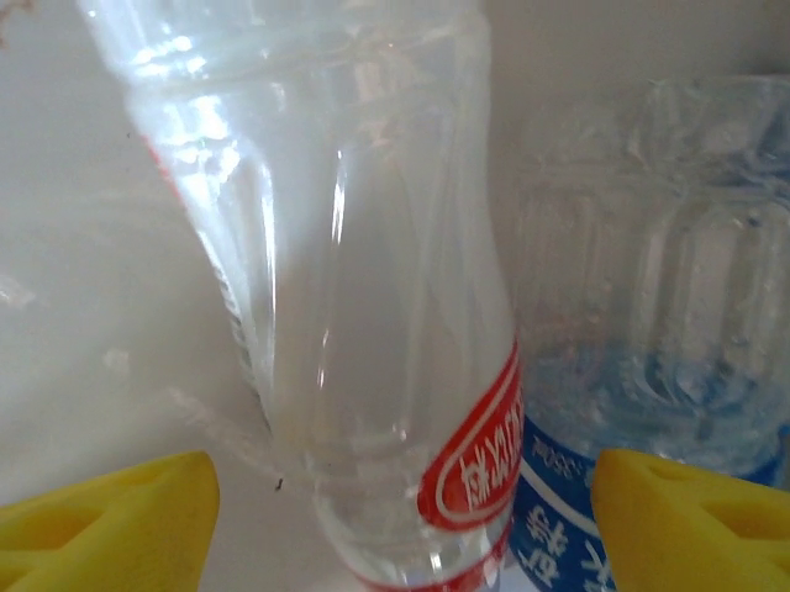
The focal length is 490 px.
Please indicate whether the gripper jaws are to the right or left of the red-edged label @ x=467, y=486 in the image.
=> Left
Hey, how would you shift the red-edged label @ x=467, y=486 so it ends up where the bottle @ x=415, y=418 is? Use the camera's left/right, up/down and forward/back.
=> Left: 10mm; up: 13mm; back: 3mm
